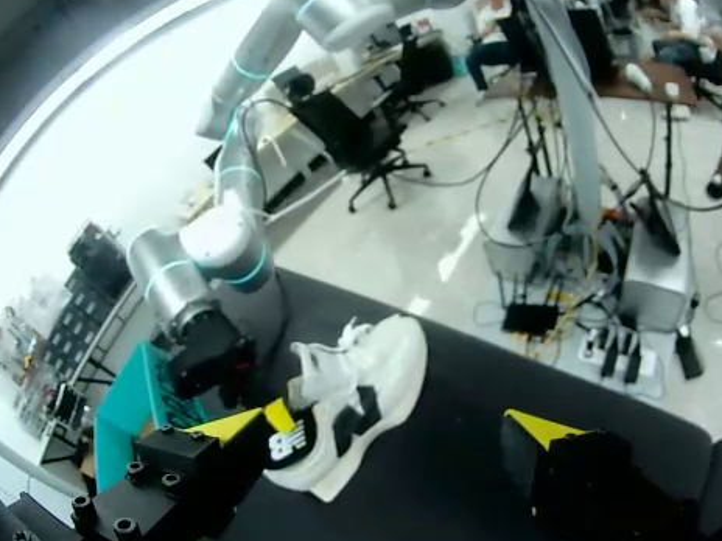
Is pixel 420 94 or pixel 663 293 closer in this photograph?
pixel 663 293

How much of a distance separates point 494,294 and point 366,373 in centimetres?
99.4

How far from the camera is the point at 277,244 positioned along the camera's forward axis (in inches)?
110.77

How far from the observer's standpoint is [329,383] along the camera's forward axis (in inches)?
13.64

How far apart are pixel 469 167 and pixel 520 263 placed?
1332mm

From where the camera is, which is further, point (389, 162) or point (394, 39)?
point (394, 39)

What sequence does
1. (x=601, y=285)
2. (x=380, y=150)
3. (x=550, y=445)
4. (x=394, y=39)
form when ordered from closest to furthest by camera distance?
(x=550, y=445), (x=601, y=285), (x=380, y=150), (x=394, y=39)

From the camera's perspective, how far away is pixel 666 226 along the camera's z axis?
2.208 feet

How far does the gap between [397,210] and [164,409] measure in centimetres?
194.8

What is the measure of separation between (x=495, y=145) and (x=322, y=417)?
2431 mm

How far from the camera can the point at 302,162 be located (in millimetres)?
3590

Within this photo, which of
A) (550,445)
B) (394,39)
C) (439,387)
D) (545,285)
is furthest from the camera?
(394,39)

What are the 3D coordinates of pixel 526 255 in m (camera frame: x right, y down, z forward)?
(0.571, -0.057, 1.037)

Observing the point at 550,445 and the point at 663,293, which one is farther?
the point at 663,293

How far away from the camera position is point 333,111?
1.84 meters

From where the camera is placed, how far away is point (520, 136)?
216.4cm

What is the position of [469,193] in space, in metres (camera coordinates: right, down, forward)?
(0.672, -0.492, 1.954)

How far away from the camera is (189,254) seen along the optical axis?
0.44 metres

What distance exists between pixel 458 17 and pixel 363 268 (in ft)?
13.13

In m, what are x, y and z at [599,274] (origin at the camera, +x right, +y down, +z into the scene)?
(0.844, 0.002, 0.945)

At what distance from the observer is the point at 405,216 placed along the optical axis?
2.11 m

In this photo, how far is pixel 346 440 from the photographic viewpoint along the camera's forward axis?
361 millimetres

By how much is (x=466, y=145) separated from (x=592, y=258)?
5.861ft
